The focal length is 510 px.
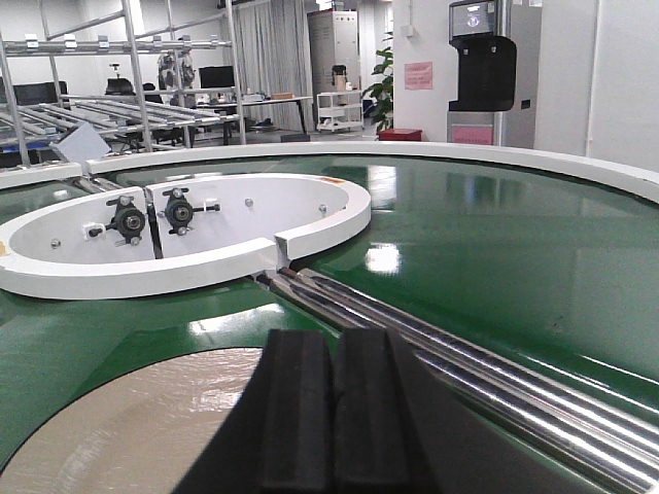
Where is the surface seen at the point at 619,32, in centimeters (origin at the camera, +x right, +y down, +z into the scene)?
(152.6, -103.7, 268.9)

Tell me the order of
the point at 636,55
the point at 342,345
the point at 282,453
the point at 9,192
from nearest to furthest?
1. the point at 282,453
2. the point at 342,345
3. the point at 9,192
4. the point at 636,55

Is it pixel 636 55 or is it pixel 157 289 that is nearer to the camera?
pixel 157 289

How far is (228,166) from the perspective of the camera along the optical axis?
4.923 feet

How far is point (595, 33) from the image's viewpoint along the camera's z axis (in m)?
2.77

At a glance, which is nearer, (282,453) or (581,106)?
(282,453)

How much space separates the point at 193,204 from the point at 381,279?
0.61 meters

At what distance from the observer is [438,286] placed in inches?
24.10

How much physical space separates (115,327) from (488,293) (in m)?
0.41

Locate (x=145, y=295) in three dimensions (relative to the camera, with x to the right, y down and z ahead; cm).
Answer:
(-22.4, 8.1, 62.4)

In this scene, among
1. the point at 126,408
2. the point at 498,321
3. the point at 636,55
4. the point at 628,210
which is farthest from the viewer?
the point at 636,55

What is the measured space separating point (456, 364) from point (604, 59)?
2.88m

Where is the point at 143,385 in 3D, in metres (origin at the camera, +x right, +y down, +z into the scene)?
(-0.140, 0.118, 0.386)

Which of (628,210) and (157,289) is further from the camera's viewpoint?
(628,210)

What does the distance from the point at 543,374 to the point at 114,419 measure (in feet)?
1.11

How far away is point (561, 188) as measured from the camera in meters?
1.01

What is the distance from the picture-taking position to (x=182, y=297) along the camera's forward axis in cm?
61.1

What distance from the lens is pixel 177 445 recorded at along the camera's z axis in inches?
13.44

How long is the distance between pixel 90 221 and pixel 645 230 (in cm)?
96.4

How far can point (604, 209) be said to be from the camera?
0.87m

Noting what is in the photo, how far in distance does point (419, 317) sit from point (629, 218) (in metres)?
0.48

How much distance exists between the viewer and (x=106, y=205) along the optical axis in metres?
1.03

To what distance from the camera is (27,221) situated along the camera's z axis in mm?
869
